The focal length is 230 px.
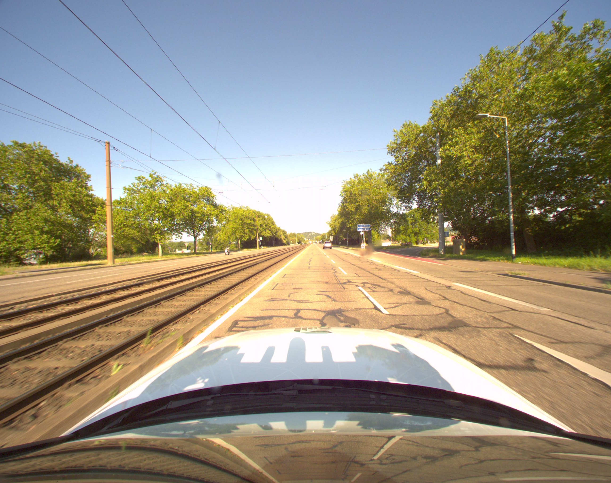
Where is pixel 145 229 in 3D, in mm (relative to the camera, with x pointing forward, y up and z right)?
(35093, 1606, -25209)

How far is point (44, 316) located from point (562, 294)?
13.9m

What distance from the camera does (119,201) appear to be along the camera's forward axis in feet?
99.3

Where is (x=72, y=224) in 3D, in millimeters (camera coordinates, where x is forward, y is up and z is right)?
(31064, 2110, -32274)

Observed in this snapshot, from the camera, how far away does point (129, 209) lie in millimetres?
30922

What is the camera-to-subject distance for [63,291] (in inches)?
343

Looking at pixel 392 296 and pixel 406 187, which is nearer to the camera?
pixel 392 296

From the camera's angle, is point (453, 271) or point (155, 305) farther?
point (453, 271)

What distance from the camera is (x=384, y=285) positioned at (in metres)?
7.95

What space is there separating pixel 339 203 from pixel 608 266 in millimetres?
44347

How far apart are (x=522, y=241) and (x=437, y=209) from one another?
9659 millimetres

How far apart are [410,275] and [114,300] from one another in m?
10.9

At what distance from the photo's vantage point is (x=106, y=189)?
2195cm

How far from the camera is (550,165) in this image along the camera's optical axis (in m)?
13.5

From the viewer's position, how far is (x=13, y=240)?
2619 cm

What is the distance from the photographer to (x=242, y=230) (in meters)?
74.0

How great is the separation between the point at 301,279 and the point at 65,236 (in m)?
47.6

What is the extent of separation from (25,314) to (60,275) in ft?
42.7

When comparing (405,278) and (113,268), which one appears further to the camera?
(113,268)

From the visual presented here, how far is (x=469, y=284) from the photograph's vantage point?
7815 millimetres

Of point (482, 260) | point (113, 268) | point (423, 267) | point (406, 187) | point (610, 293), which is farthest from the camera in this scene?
point (406, 187)

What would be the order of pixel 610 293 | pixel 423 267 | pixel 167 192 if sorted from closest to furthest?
pixel 610 293 < pixel 423 267 < pixel 167 192

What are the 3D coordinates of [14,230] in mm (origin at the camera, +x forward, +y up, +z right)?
(26906, 1152, -34794)
